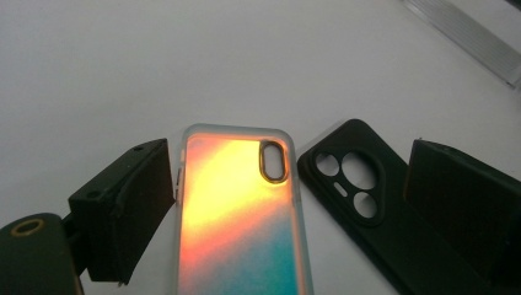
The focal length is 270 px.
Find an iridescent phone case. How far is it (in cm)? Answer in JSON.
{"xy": [241, 248], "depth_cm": 15.2}
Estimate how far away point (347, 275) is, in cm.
15.9
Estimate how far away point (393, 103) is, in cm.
24.7
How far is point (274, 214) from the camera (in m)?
0.166
